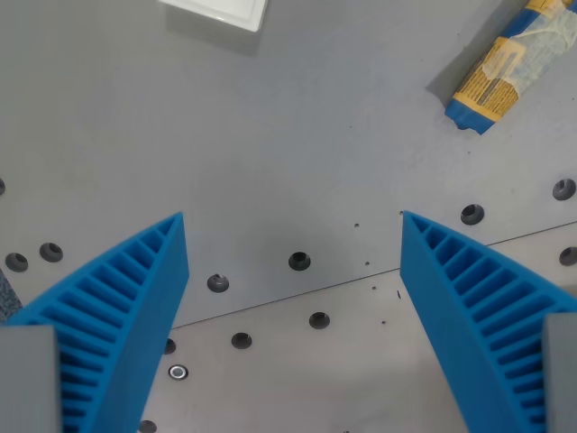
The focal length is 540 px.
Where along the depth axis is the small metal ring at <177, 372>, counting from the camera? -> 49.0 centimeters.
